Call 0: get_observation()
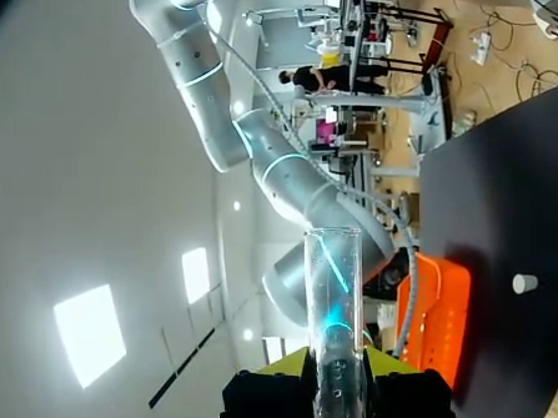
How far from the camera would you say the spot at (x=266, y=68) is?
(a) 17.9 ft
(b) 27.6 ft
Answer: (a)
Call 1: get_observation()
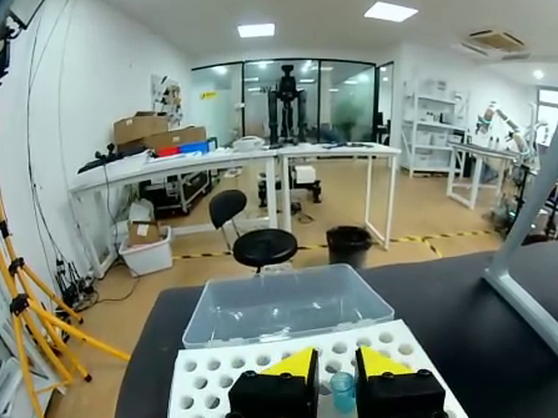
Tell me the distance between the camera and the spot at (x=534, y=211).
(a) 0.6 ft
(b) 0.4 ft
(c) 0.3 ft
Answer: (a)
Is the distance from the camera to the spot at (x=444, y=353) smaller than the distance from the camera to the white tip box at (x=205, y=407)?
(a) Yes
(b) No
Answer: (b)
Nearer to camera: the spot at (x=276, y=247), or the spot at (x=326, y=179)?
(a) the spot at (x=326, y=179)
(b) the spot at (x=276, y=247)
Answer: (b)
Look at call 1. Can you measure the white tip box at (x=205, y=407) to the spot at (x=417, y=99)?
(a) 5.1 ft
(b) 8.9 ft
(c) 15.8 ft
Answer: (c)
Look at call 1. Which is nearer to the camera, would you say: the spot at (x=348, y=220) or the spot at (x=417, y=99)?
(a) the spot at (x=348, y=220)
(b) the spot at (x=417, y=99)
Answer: (a)
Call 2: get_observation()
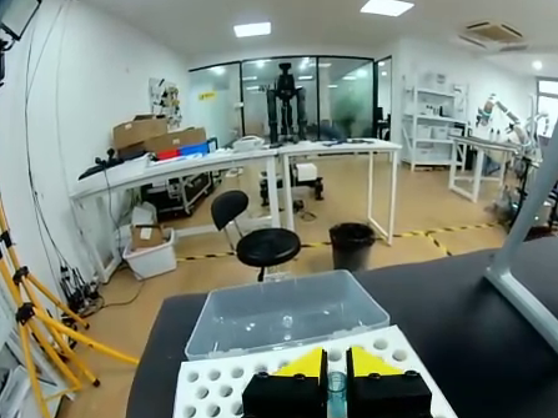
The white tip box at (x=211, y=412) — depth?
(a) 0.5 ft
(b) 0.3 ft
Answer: (b)
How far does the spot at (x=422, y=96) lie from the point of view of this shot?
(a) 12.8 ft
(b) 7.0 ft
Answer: (a)
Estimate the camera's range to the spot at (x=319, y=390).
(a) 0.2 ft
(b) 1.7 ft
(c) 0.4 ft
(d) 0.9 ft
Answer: (a)
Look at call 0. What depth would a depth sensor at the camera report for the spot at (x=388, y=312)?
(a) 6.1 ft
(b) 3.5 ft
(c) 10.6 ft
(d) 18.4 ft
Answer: (c)
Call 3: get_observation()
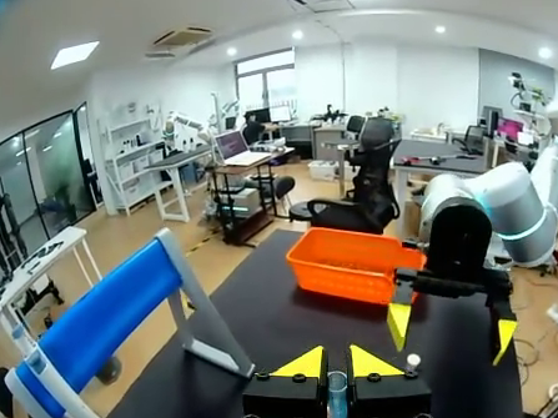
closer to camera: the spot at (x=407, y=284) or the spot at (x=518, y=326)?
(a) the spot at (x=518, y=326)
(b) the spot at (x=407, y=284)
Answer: (b)
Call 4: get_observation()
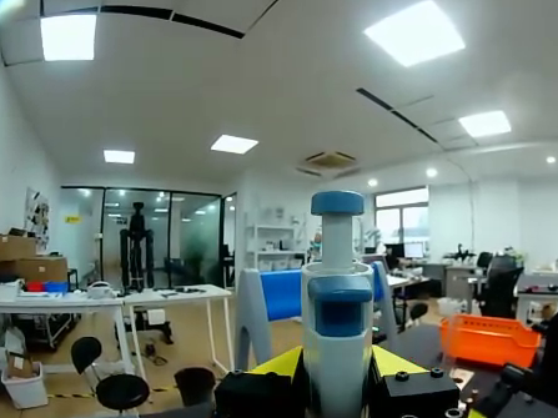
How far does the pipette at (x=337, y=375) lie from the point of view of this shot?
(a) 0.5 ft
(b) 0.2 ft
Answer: (b)
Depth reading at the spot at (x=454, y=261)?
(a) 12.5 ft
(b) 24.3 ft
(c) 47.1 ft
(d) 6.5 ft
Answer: (a)
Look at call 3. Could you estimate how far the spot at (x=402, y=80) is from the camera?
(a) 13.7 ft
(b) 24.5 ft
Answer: (a)
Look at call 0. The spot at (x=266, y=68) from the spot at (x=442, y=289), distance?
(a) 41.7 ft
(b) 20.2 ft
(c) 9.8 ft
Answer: (b)
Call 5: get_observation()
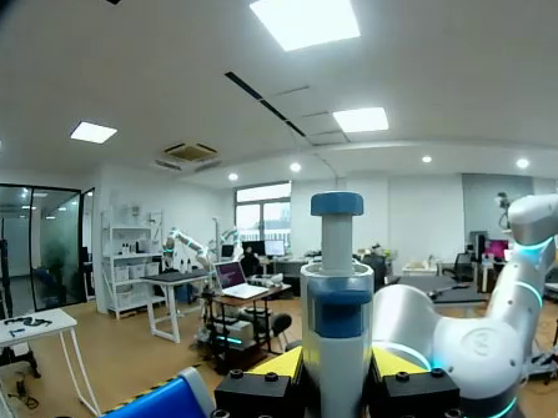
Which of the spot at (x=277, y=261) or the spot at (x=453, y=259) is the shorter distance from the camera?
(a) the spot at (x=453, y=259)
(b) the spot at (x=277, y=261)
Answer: (a)
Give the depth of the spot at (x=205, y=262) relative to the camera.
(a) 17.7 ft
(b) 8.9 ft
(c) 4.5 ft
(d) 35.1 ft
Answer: (b)
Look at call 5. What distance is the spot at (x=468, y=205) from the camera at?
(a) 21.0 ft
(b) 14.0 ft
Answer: (b)
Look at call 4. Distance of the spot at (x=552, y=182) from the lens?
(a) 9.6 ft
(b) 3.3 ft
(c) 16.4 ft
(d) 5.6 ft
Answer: (a)
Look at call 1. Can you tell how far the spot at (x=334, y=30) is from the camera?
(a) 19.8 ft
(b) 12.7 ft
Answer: (b)
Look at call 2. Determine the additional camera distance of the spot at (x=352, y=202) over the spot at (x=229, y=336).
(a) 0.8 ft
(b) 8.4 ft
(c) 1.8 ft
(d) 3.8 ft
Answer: (b)
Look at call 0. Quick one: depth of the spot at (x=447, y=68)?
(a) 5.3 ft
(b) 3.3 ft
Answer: (a)
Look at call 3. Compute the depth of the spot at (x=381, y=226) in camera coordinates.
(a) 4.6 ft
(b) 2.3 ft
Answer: (a)
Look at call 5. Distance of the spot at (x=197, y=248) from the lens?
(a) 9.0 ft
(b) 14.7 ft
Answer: (a)
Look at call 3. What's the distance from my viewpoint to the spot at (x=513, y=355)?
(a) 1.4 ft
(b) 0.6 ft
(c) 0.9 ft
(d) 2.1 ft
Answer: (c)
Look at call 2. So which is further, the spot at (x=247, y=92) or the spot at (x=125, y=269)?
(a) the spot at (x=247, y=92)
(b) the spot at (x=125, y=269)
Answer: (a)
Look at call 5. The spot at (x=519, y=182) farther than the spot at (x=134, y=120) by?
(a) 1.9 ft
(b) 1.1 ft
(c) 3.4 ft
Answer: (c)
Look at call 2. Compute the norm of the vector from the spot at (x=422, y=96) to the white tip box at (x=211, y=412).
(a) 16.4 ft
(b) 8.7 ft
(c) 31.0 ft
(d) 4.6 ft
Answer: (a)
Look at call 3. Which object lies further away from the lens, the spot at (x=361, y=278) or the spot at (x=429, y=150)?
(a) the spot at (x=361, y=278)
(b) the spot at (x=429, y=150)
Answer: (b)
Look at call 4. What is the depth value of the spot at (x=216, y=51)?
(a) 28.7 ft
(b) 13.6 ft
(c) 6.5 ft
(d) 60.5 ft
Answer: (c)
